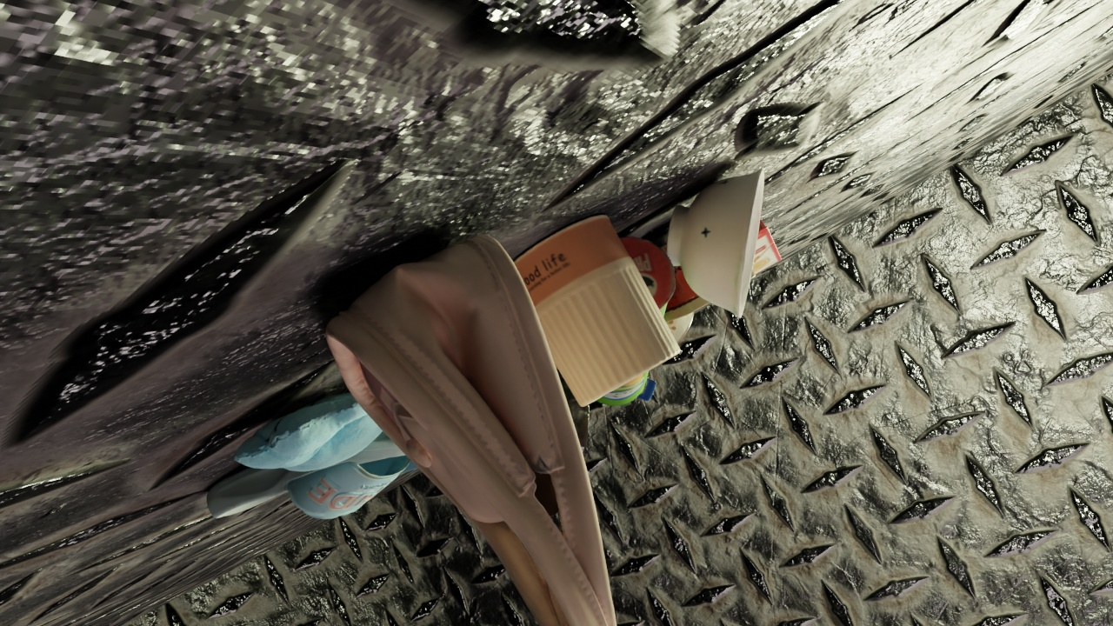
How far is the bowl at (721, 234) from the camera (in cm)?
63.9
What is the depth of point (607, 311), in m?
0.52
